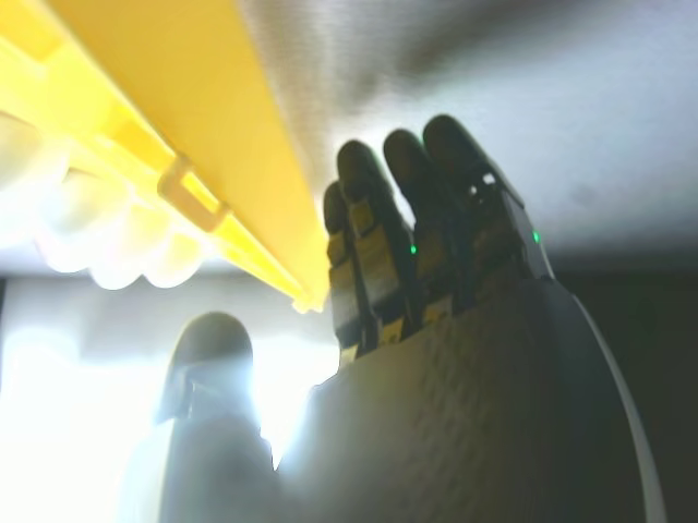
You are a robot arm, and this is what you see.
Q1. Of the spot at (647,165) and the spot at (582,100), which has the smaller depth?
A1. the spot at (582,100)

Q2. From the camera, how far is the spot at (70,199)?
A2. approximately 15.1 cm

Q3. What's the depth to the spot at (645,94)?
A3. approximately 15.6 cm

